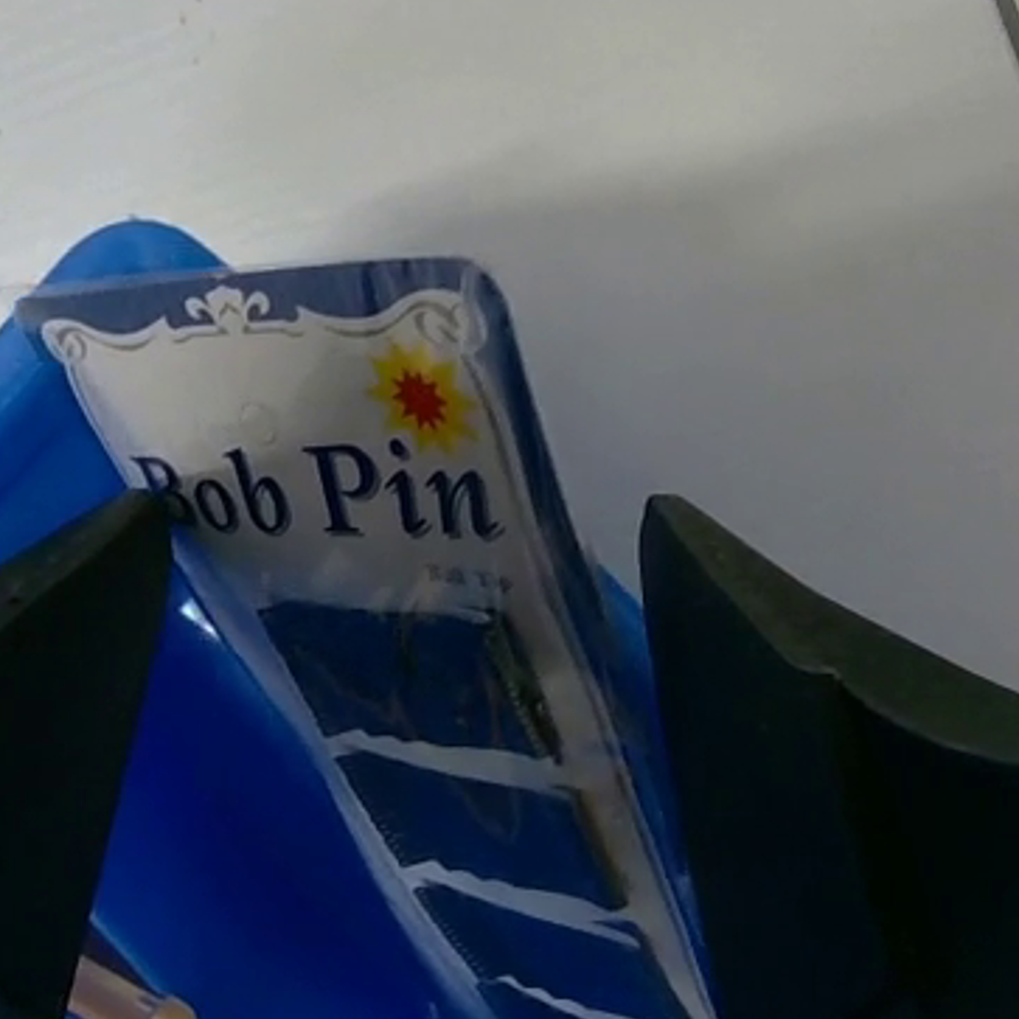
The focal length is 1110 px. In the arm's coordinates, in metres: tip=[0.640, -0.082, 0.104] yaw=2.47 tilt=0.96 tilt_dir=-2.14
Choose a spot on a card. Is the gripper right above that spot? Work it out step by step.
Card: at (363, 666)
Spot straight below the gripper: (399, 517)
Error right in the image ≈ -0.003 m
Error up in the image ≈ -0.017 m
Image right, in the arm's axes = (cos(yaw), sin(yaw)) = (cos(2.47), sin(2.47)) = (-0.783, 0.622)
Image up, in the arm's axes = (-sin(yaw), cos(yaw)) = (-0.622, -0.783)
Move = error right * image right + error up * image up = -0.003 * (-0.783, 0.622) + (-0.017) * (-0.622, -0.783) = (0.013, 0.011) m
Target = tip + move = (0.640, -0.082) + (0.013, 0.011) = (0.653, -0.071) m
Length of the move = sqrt(0.013^2 + 0.011^2) = 0.017 m
Lined up (within 0.02 m)? 0.017 < 0.02, so yes
